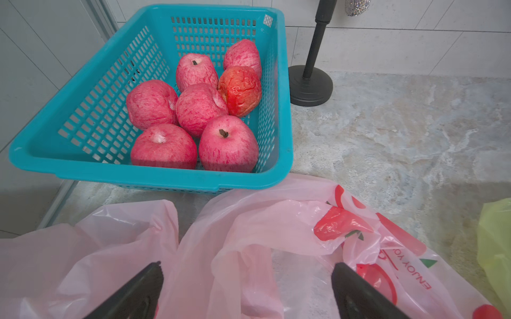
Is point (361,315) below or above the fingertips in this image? Point (361,315) appears below the fingertips in the image.
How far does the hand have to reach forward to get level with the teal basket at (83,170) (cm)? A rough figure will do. 7 cm or so.
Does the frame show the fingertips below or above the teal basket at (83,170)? In the frame, the fingertips are below the teal basket at (83,170).
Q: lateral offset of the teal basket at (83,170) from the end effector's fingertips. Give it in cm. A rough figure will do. 14 cm left, more or less.
